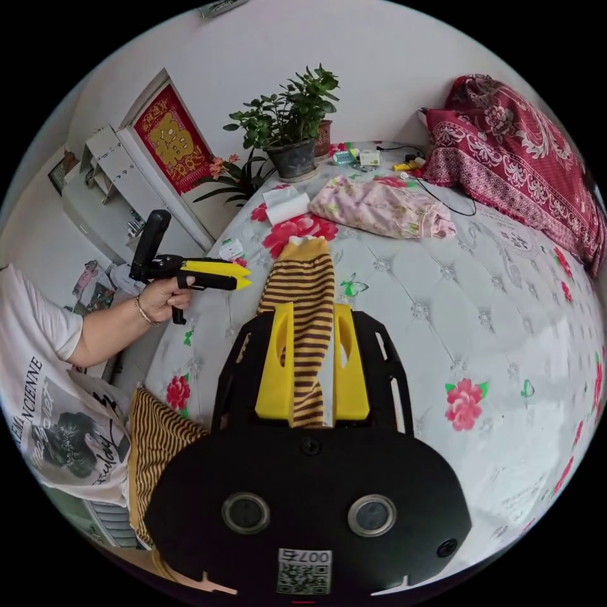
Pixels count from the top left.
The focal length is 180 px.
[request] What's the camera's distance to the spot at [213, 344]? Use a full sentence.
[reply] Looking through the camera, the spot at [213, 344] is about 298 mm away.
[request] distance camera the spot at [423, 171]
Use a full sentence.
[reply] The range from the camera to the spot at [423, 171] is 391 mm.
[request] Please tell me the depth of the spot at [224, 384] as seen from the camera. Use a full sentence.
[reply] The distance from the camera to the spot at [224, 384] is 69 mm.
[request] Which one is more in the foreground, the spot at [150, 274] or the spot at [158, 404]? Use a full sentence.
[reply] Between the spot at [150, 274] and the spot at [158, 404], the lens is nearest to the spot at [150, 274].
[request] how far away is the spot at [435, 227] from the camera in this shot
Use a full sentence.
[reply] The spot at [435, 227] is at a depth of 269 mm.
